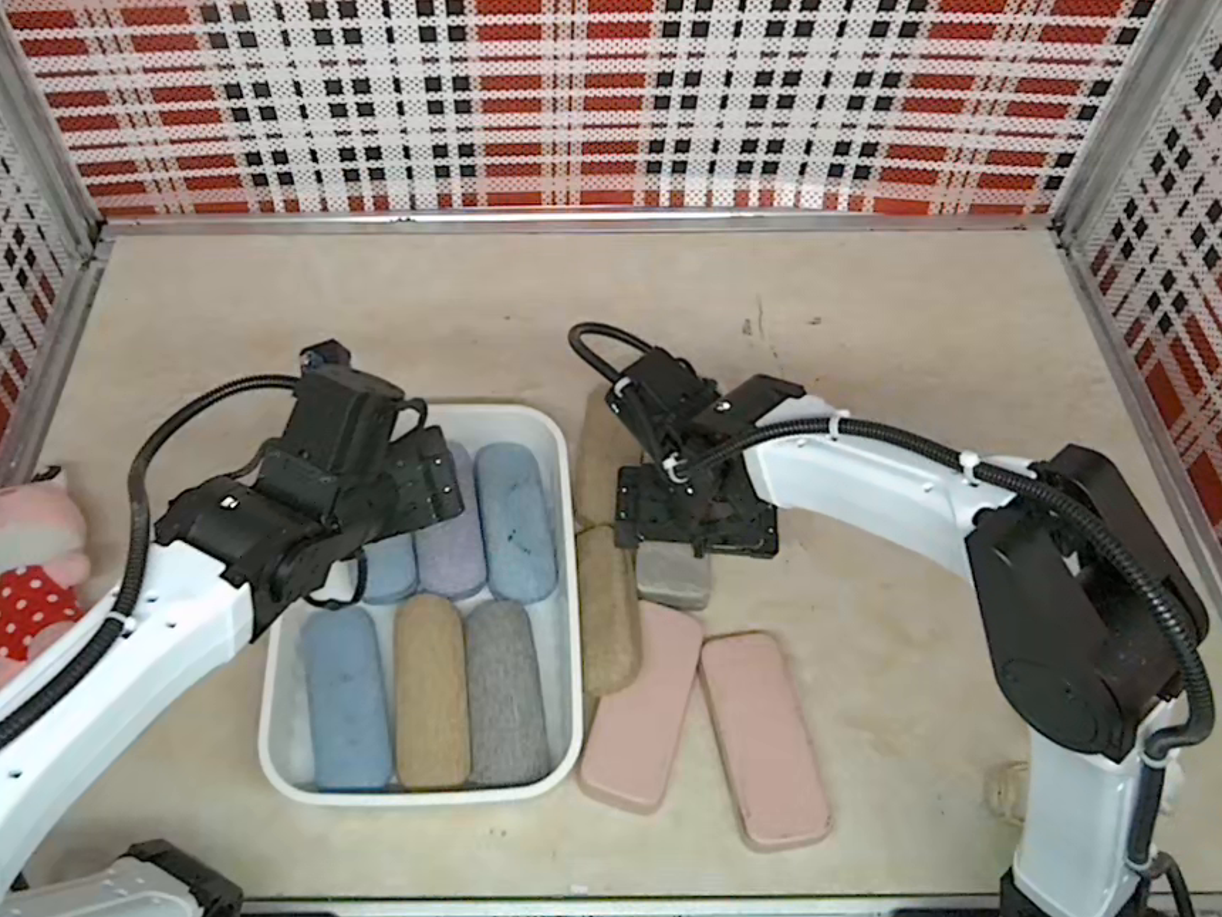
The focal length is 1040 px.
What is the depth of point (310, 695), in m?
0.859
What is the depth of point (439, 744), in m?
0.820
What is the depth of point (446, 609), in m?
0.901
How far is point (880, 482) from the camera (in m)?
0.588
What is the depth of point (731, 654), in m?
0.878
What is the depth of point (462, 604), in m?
0.916
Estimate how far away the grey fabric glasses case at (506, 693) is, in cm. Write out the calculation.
Opposite edges: (501, 599), (511, 787)
Actual size ≈ 15.1 cm
Size in pixels = √((511 − 501)² + (787 − 599)²) = 188 px
Depth = focal length × actual size / size in pixels = 1040 × 15.1 / 188 = 83.5 cm
